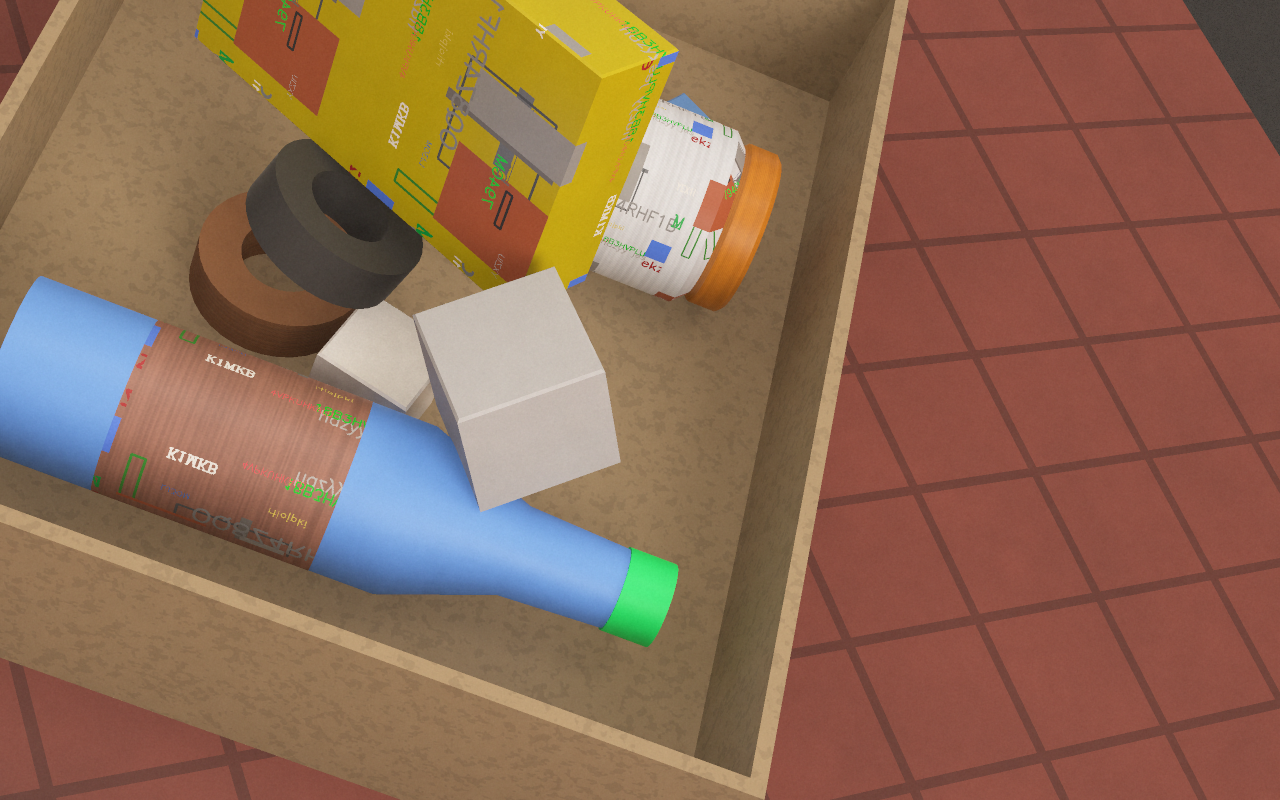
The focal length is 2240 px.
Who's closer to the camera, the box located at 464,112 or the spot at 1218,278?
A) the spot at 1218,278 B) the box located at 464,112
B
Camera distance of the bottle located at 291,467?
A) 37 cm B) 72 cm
B
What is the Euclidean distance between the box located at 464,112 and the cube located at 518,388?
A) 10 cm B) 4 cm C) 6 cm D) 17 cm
A
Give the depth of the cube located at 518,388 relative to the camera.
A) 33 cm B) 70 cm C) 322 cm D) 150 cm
B
